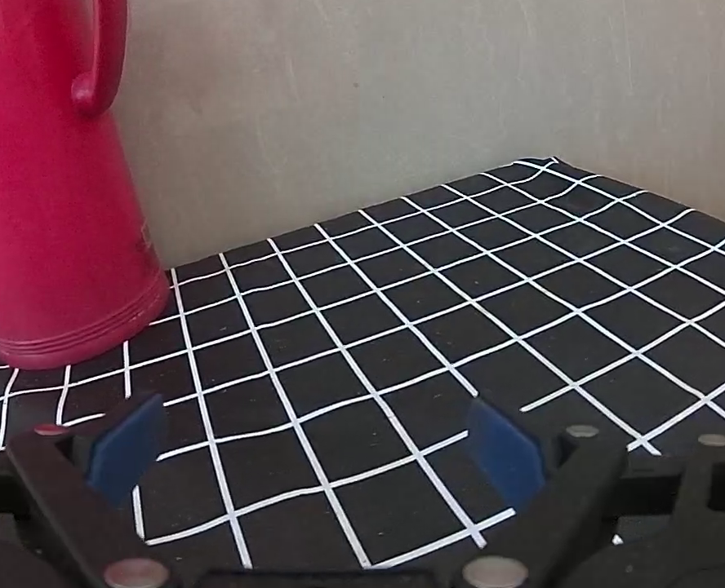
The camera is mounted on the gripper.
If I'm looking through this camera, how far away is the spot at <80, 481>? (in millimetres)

75 mm

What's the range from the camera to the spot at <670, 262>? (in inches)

13 in

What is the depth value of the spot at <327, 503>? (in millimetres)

220 mm

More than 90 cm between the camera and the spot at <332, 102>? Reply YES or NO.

NO

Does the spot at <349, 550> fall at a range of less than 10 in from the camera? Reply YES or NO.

YES

